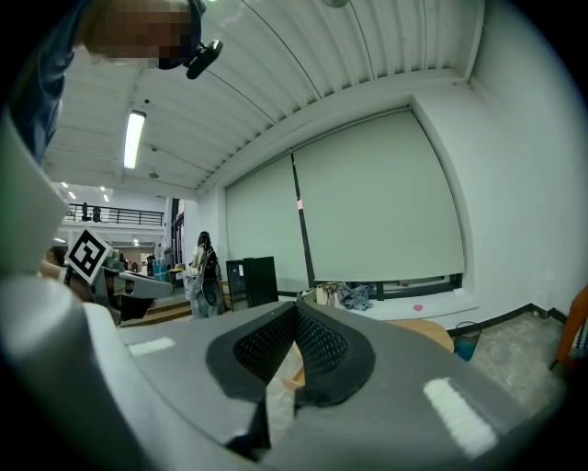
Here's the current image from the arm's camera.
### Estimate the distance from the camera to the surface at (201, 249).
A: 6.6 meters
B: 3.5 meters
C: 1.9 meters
C

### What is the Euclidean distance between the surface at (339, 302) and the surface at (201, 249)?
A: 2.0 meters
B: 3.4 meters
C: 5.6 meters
A

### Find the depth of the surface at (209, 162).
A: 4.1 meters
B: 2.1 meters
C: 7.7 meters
B

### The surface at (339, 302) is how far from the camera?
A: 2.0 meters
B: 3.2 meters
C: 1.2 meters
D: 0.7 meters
C

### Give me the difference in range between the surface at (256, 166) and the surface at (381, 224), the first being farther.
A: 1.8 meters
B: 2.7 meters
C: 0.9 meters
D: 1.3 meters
C

